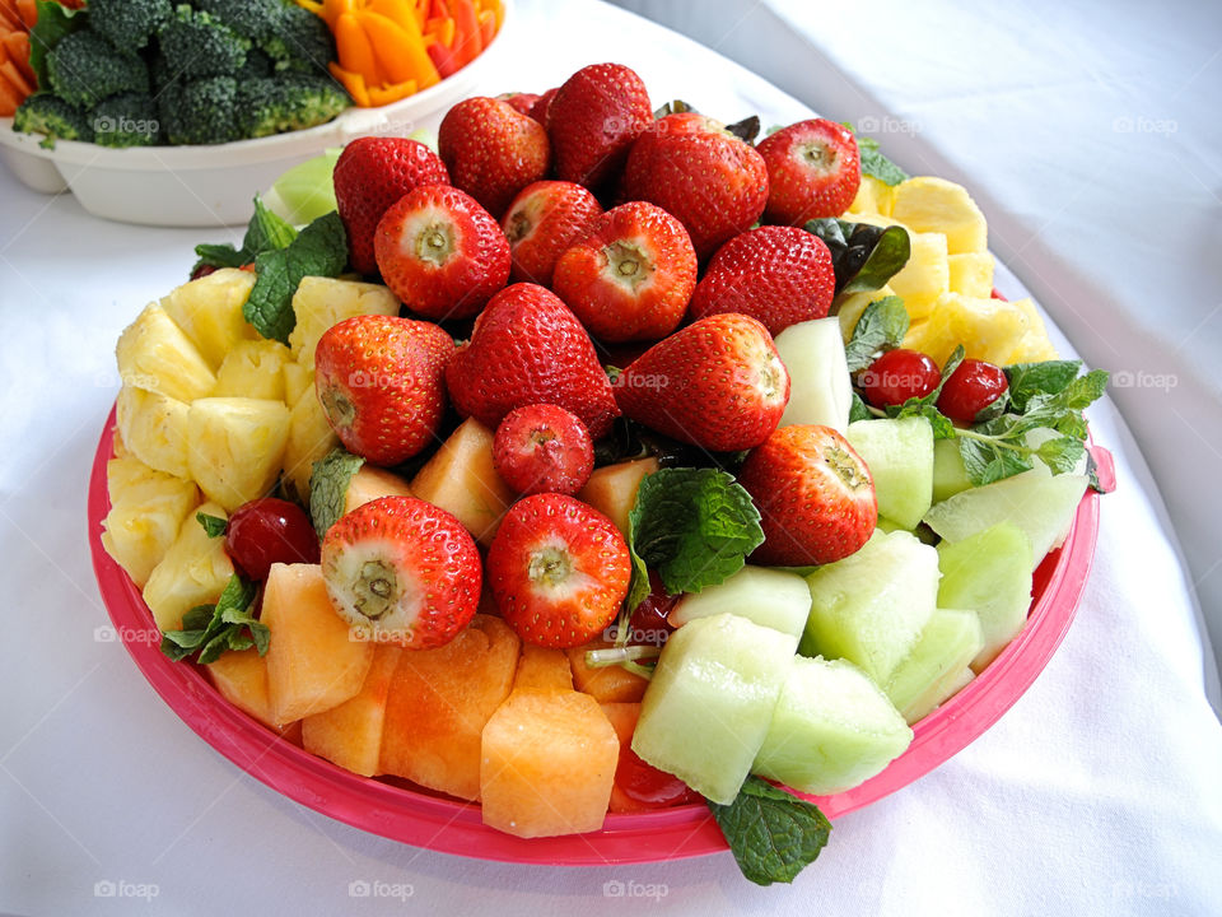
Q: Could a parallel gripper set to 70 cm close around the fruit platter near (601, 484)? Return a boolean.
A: true
